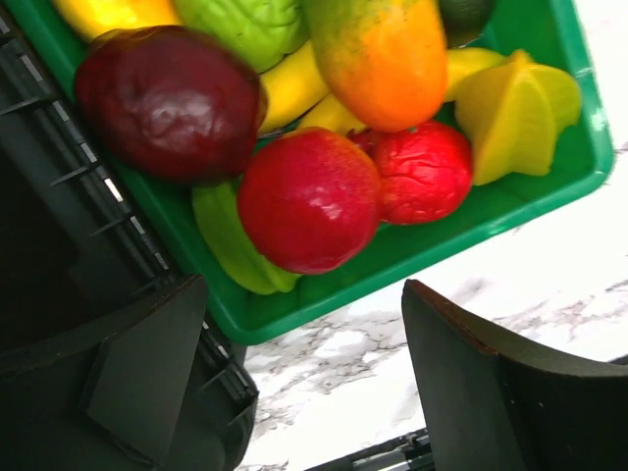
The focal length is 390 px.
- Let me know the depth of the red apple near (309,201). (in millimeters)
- 170 mm.
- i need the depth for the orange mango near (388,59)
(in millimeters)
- 166 mm.
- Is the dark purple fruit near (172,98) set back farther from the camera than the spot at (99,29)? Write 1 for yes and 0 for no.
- 0
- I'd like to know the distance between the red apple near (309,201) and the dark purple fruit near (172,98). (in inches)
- 2.8 in.
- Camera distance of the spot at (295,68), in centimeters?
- 21.6 cm.
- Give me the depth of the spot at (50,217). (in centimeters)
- 14.9 cm.
